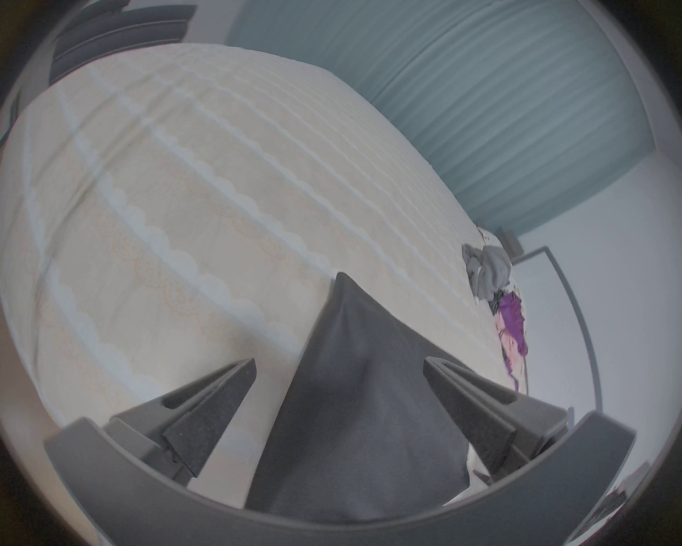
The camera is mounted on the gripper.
Taking depth into account, the point at (405,388) and the point at (390,394) are 1.9 centimetres apart.
Taking depth into account, the point at (309,163) and the point at (350,362) are 24.3 centimetres apart.
Taking depth into account, the point at (458,389) and the point at (433,349) are 18.5 centimetres apart.
